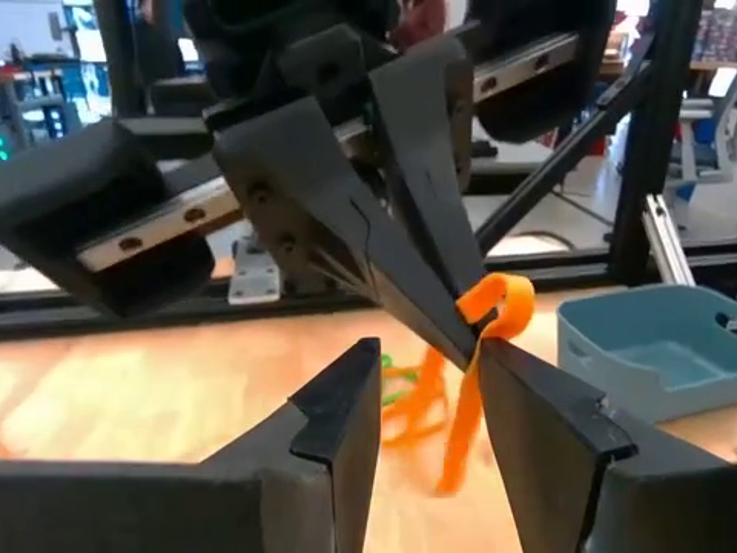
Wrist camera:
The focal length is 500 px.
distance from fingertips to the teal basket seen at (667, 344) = 16.3 inches.
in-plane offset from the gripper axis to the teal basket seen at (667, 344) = Right 9.5 inches; down 5.9 inches.
